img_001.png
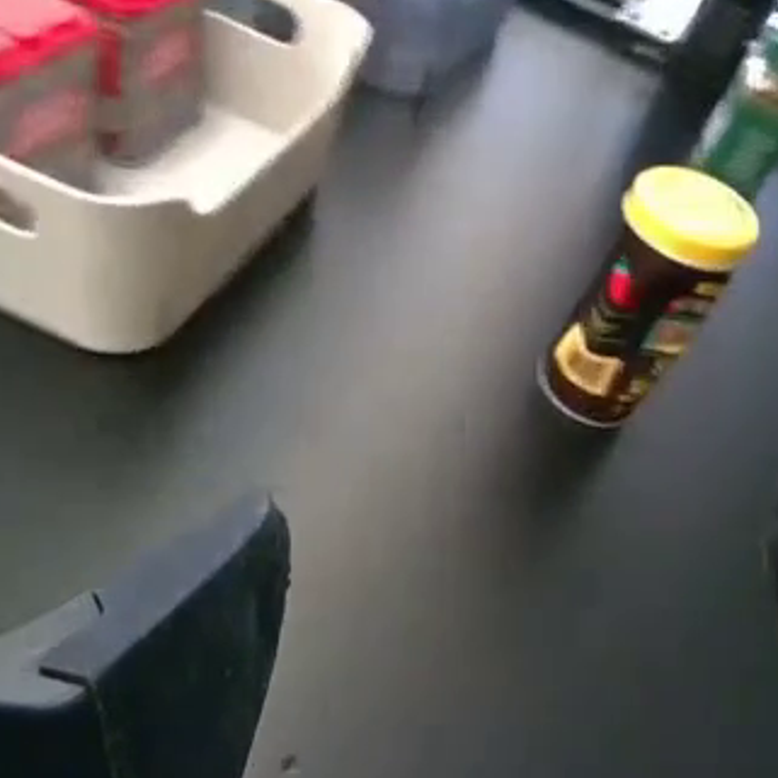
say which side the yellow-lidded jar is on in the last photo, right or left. right
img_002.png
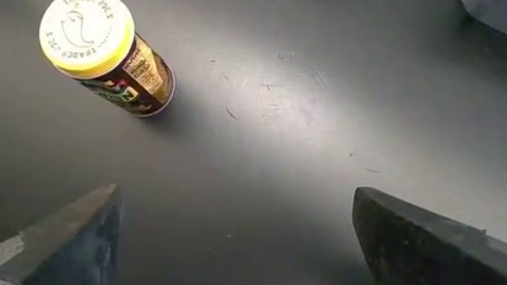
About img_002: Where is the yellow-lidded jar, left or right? left
